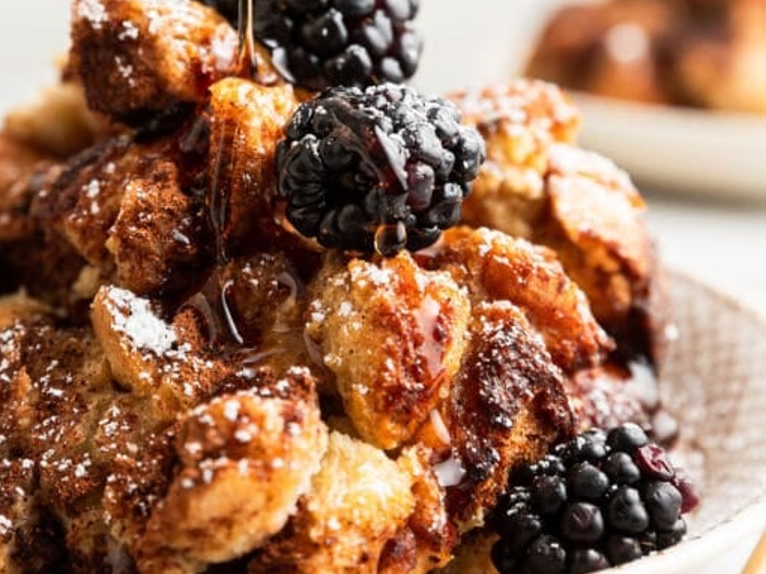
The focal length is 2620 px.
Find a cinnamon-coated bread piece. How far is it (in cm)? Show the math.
Pixel: (146, 53)
Opposite edges: (68, 57), (238, 50)
Size in the image = √((238 - 68)² + (57 - 50)²) = 170 px
Actual size ≈ 2.4 cm
Distance from the camera = focal length × actual size / size in the image = 2620 × 2.4 / 170 = 37.0 cm
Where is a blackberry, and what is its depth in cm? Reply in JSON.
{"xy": [313, 0], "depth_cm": 36.8}
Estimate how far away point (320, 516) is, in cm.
32.3
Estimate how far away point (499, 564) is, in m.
0.342
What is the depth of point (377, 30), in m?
0.370
